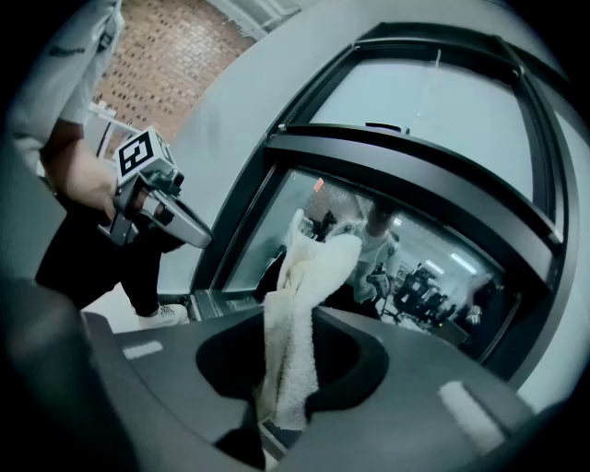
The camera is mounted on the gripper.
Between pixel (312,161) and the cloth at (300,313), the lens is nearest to the cloth at (300,313).
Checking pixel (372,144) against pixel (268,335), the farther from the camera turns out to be pixel (372,144).
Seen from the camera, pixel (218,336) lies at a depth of 5 cm.
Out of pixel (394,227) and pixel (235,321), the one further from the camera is pixel (394,227).
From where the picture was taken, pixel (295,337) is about 9 cm away.
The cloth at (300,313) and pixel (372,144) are 41 cm apart.
